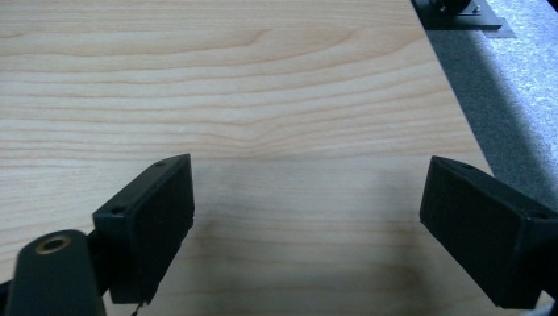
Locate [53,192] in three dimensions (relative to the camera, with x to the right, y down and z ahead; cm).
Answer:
(-8.8, 1.3, 11.1)

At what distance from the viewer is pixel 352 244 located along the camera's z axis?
0.339 ft

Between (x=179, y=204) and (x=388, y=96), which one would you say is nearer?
(x=179, y=204)

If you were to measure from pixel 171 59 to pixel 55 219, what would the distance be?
90mm

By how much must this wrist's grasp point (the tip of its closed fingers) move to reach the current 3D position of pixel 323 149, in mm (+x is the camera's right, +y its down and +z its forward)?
(10, -12, 11)

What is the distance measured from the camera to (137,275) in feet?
0.207

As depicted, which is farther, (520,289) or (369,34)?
(369,34)

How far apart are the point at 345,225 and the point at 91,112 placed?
0.403 feet

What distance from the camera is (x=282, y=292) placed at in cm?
9.5

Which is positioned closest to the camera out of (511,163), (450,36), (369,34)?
(369,34)

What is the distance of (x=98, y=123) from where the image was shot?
0.128m

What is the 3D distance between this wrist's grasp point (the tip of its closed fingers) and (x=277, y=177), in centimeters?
1.0

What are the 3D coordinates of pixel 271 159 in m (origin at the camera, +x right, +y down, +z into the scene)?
(-0.003, 0.000, 0.120)

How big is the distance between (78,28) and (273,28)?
110mm

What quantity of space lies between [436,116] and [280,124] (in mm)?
73

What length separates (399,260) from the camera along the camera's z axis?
10.1cm

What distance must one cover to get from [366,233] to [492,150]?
42.53 inches

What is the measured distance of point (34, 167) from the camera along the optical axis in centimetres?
11.6

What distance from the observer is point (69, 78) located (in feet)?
0.462

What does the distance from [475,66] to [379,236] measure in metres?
1.328

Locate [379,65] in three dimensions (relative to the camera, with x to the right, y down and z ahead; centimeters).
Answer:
(5.3, -4.9, 14.9)

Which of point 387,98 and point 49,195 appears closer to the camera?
point 49,195

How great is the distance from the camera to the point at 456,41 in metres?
1.198

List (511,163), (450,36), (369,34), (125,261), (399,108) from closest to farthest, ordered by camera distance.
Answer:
(125,261) → (399,108) → (369,34) → (511,163) → (450,36)

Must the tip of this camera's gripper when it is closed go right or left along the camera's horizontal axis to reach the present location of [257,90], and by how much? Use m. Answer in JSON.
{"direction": "left", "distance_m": 0.019}

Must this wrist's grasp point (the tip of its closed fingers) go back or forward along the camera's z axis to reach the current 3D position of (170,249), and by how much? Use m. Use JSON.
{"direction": "back", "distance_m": 0.035}

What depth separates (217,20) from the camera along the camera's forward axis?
0.543 feet
